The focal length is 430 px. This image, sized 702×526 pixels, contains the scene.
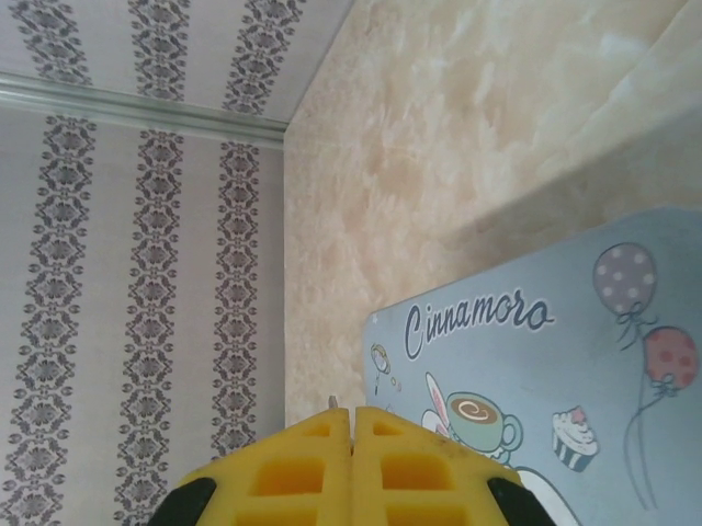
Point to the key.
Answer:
(333,401)

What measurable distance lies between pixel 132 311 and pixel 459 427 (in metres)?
0.643

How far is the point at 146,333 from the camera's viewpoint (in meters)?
0.675

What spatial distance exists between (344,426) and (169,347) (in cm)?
67.5

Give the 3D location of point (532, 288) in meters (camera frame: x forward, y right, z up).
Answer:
(0.127, 0.054, -0.006)

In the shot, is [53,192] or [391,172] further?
[53,192]

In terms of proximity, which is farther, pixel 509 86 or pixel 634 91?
pixel 509 86

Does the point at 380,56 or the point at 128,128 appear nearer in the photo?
the point at 380,56

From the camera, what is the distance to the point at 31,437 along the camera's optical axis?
0.594m

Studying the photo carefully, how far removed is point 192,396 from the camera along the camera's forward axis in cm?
68.3

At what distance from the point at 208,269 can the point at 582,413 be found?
27.18 inches

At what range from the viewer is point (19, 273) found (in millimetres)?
623

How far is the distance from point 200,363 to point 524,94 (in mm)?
626

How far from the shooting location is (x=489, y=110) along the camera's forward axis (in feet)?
0.859

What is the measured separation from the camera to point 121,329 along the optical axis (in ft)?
2.173

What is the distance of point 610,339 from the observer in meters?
0.104

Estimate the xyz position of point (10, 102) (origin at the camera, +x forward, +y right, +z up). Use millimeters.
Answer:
(651, -520, 252)

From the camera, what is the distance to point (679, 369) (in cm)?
8.9
